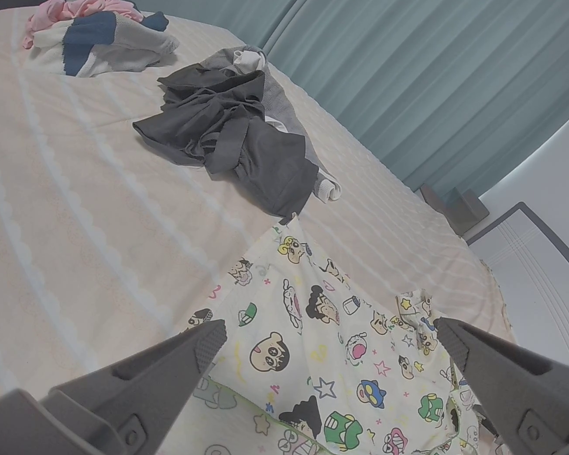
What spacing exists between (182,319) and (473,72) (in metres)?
1.60

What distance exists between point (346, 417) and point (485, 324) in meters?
0.47

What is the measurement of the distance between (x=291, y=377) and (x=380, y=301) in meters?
0.24

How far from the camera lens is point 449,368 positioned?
317mm

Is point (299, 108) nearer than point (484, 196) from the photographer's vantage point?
Yes

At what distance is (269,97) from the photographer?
539 millimetres

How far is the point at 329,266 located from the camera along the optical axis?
1.161 ft

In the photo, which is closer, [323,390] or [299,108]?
[323,390]

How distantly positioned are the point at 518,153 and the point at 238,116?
1.73m

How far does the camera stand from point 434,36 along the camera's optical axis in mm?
790

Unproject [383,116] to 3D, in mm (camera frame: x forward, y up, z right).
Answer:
(1166, 668, 572)

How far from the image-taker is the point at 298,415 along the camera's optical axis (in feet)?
0.63

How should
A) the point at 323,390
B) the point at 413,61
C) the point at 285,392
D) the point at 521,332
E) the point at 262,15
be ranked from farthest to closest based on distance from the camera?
the point at 262,15 > the point at 413,61 > the point at 521,332 > the point at 323,390 > the point at 285,392

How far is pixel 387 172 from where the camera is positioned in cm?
102.2

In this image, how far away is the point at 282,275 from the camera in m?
0.31

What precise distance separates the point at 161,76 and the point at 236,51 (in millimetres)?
188

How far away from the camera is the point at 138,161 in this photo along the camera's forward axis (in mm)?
291

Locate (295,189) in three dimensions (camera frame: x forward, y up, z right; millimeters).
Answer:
(385, 66, 17)

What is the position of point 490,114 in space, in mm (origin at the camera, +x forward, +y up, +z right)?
(904, 688, 1218)

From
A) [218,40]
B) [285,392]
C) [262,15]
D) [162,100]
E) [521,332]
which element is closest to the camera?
[285,392]

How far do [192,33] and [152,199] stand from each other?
34.93 inches

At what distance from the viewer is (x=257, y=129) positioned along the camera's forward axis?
33.3 cm

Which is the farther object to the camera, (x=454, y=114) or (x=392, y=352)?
(x=454, y=114)
